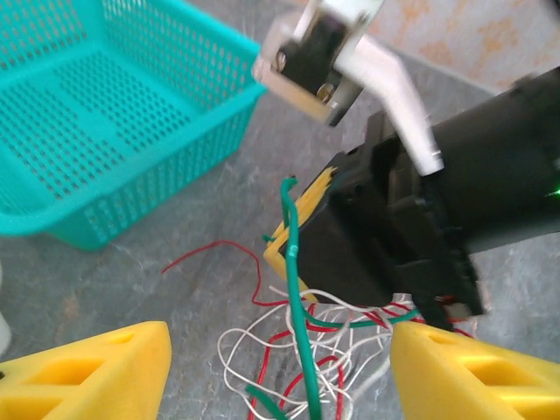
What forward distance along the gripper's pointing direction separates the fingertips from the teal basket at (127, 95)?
Still 37.1 centimetres.
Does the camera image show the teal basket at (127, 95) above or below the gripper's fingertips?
The teal basket at (127, 95) appears above the gripper's fingertips in the camera image.
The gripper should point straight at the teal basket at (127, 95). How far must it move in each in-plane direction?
It needs 19.1 centimetres left and 1.6 centimetres up.
